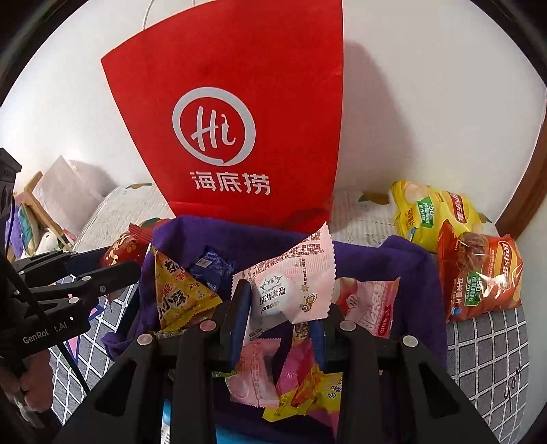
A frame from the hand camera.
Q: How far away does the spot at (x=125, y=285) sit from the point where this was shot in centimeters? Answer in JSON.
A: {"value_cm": 12.2}
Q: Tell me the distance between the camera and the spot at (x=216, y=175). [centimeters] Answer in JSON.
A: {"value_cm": 21.1}
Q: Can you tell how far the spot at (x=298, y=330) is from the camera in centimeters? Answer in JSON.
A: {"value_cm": 15.2}
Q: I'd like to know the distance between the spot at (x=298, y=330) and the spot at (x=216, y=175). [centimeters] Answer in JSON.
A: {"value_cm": 17.0}
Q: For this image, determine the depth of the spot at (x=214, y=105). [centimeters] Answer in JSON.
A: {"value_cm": 14.4}
